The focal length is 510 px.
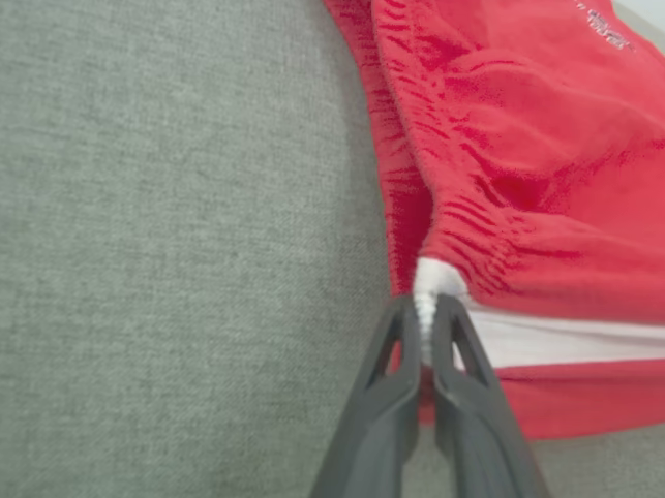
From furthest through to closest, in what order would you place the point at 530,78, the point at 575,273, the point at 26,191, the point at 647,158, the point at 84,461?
the point at 647,158, the point at 530,78, the point at 575,273, the point at 26,191, the point at 84,461

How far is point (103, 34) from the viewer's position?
0.506 feet

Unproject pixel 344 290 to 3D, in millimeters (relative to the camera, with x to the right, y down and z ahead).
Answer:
(4, 12, 142)

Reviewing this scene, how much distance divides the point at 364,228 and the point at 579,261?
0.231 ft

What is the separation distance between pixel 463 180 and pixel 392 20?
0.219ft

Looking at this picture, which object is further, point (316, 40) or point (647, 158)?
point (647, 158)

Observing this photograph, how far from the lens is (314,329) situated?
133 millimetres

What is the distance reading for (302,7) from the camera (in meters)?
0.197

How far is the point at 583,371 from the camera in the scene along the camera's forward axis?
0.138 meters

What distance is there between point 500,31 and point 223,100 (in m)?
0.133

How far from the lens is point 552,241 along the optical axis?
15.0 cm

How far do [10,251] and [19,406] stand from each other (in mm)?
34

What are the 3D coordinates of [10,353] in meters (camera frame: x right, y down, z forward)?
(-0.064, 0.021, 0.107)

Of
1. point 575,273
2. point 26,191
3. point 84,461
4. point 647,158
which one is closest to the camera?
point 84,461

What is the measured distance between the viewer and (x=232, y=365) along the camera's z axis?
0.396 feet

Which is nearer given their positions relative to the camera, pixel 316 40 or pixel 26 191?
pixel 26 191

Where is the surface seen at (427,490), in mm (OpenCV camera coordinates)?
(25, 64, 126)

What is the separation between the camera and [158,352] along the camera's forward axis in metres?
0.117

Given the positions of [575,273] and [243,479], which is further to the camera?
[575,273]

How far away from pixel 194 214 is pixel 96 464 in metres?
0.064

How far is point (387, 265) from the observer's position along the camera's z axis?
0.501ft

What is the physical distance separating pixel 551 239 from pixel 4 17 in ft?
0.535

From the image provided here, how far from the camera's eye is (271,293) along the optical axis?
134 mm
